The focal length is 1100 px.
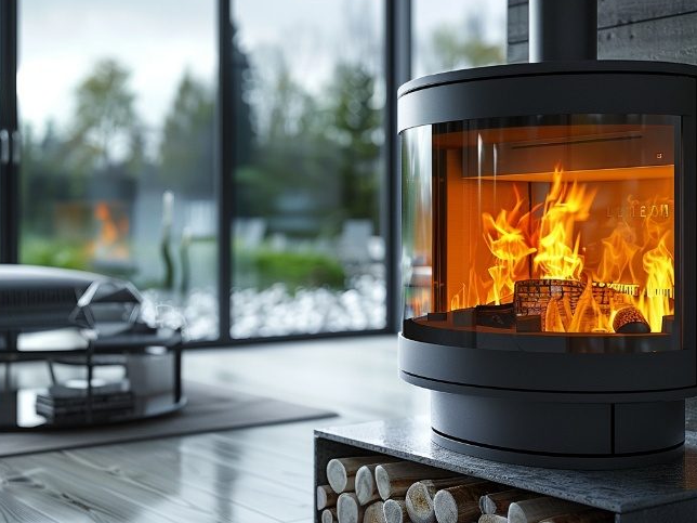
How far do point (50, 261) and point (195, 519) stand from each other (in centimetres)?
313

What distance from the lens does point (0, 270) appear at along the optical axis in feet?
15.1

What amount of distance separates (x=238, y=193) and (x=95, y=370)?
153cm

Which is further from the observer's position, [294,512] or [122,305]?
[122,305]

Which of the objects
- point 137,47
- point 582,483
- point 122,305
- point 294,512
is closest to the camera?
point 582,483

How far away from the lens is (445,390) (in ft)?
7.41

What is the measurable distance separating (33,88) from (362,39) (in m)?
2.04

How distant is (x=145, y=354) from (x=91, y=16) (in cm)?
213

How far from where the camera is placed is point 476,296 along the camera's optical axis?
7.43ft

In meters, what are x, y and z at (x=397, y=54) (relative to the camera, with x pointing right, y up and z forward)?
(0.30, 1.25, 6.66)

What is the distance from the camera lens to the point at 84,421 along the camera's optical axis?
3695mm

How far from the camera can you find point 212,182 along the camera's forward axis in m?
5.98

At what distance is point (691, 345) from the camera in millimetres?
2159

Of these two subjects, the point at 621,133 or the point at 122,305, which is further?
the point at 122,305

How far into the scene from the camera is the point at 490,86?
2191mm

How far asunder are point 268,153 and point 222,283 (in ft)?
2.54

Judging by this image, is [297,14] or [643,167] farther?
[297,14]

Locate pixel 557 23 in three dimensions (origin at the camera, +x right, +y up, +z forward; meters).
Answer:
(0.44, 0.50, 2.33)

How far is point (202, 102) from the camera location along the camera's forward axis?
592 cm

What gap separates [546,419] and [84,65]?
398 cm

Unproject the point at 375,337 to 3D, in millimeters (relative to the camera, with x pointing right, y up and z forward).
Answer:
(160, -458, 6634)

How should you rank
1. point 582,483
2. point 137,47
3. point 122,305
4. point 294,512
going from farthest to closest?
1. point 137,47
2. point 122,305
3. point 294,512
4. point 582,483

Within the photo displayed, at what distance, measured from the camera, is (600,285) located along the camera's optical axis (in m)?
2.20
